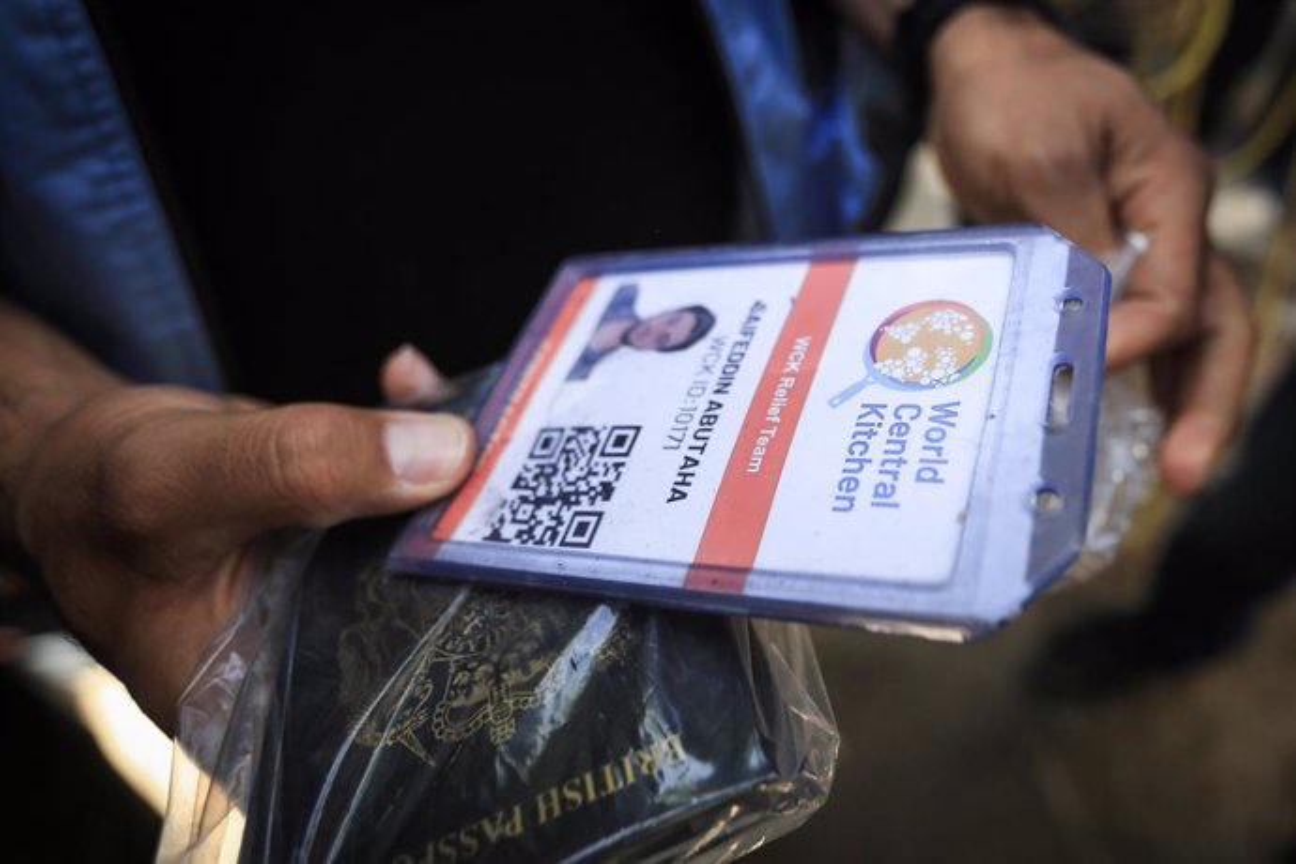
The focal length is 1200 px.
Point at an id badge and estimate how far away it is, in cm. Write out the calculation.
Location: (797, 431)
Endpoints: (408, 526), (1095, 397)
Size in pixels = √((1095 − 408)² + (526 − 397)²) = 699 px
True size ≈ 13.0 cm
Depth = focal length × true size ÷ size in pixels = 1200 × 13.0 ÷ 699 = 22.3 cm
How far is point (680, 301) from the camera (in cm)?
26.5
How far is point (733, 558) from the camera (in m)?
0.207
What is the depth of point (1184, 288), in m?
0.300
